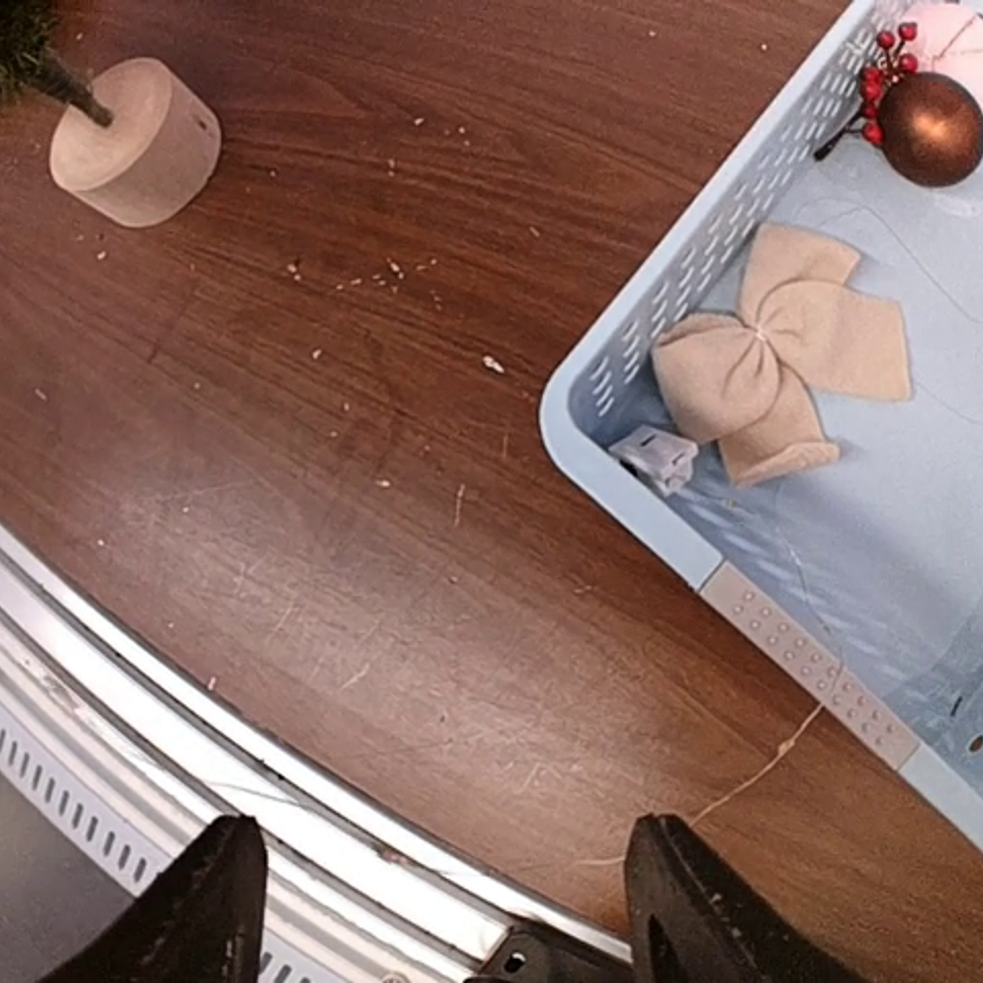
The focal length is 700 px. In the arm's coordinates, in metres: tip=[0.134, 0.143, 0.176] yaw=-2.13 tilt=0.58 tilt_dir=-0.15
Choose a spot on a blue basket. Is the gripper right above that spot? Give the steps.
Blue basket: pixel (904, 574)
Spot straight below the gripper: (557, 678)
Error right in the picture ≈ 0.138 m
Error up in the picture ≈ 0.034 m
Picture right, in the arm's axes = (cos(yaw), sin(yaw)) = (cos(-2.13), sin(-2.13)) = (-0.531, -0.848)
Picture up, in the arm's axes = (-sin(yaw), cos(yaw)) = (0.848, -0.531)
Move = error right × picture right + error up × picture up = 0.138 × (-0.531, -0.848) + 0.034 × (0.848, -0.531) = (-0.044, -0.135) m
Goal = tip + move = (0.134, 0.143) + (-0.044, -0.135) = (0.090, 0.008) m
Distance to move = √((-0.044)² + (-0.135)²) = 0.142 m
Lined up (within 0.02 m)? 0.142 ≥ 0.02, so no
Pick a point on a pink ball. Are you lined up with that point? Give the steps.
Pink ball: pixel (959, 46)
Spot straight below the gripper: (557, 678)
Error right in the picture ≈ 0.193 m
Error up in the picture ≈ 0.244 m
Picture right, in the arm's axes = (cos(yaw), sin(yaw)) = (cos(-2.13), sin(-2.13)) = (-0.531, -0.848)
Picture up, in the arm's axes = (-sin(yaw), cos(yaw)) = (0.848, -0.531)
Move = error right × picture right + error up × picture up = 0.193 × (-0.531, -0.848) + 0.244 × (0.848, -0.531) = (0.104, -0.293) m
Goal = tip + move = (0.134, 0.143) + (0.104, -0.293) = (0.238, -0.150) m
Distance to move = √(0.104² + (-0.293)²) = 0.311 m
Lined up (within 0.02 m)? 0.311 ≥ 0.02, so no
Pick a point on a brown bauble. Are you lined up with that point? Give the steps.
Brown bauble: pixel (930, 121)
Spot straight below the gripper: (557, 678)
Error right in the picture ≈ 0.164 m
Error up in the picture ≈ 0.202 m
Picture right, in the arm's axes = (cos(yaw), sin(yaw)) = (cos(-2.13), sin(-2.13)) = (-0.531, -0.848)
Picture up, in the arm's axes = (-sin(yaw), cos(yaw)) = (0.848, -0.531)
Move = error right × picture right + error up × picture up = 0.164 × (-0.531, -0.848) + 0.202 × (0.848, -0.531) = (0.084, -0.246) m
Goal = tip + move = (0.134, 0.143) + (0.084, -0.246) = (0.218, -0.103) m
Distance to move = √(0.084² + (-0.246)²) = 0.260 m
Lined up (within 0.02 m)? 0.260 ≥ 0.02, so no
